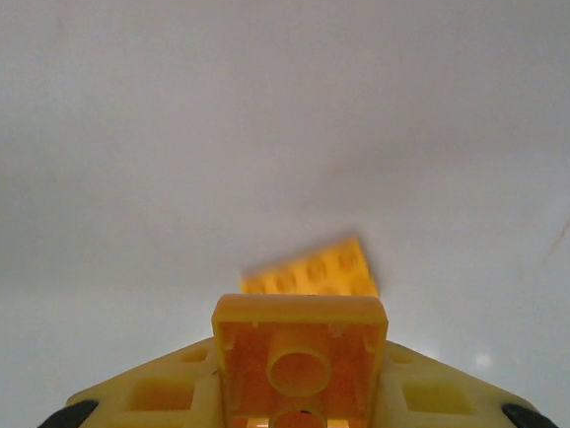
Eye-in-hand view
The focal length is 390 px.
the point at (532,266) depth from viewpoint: 17.1 cm
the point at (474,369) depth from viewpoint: 18.2 cm
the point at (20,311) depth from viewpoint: 23.8 cm
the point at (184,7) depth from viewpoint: 19.2 cm
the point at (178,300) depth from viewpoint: 21.3 cm
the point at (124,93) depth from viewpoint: 20.4 cm
